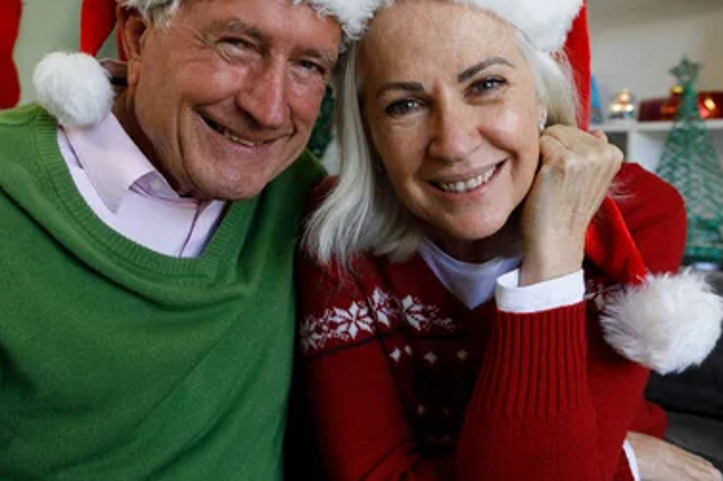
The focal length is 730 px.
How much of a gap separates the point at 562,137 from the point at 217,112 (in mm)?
466

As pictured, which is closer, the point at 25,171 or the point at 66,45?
the point at 25,171

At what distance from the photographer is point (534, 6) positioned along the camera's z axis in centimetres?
97

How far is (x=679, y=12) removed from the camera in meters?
2.94

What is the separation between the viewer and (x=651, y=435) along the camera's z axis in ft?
4.00

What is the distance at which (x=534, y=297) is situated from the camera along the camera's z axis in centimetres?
90

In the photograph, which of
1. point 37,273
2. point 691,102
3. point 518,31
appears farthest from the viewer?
point 691,102

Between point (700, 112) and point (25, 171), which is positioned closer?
point (25, 171)

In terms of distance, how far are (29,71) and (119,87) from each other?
6.04 ft

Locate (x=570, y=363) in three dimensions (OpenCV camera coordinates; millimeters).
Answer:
(244, 143, 896)

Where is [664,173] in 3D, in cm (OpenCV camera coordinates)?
(98, -22, 245)

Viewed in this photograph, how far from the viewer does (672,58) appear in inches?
118

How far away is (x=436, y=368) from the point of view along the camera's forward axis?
1088mm

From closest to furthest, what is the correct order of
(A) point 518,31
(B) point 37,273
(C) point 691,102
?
(B) point 37,273 < (A) point 518,31 < (C) point 691,102

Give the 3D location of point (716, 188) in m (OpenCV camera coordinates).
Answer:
(1.22, -0.18, 2.63)

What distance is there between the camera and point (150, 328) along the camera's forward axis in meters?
0.88

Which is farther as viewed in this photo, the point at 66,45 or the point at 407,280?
the point at 66,45

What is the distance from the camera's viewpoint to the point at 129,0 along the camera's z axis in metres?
0.92

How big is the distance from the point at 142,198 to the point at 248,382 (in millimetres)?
290

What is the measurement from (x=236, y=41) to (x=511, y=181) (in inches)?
15.4

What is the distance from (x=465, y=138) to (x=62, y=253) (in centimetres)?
50

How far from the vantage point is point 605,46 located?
10.6ft

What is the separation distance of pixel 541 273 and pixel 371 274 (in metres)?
0.26
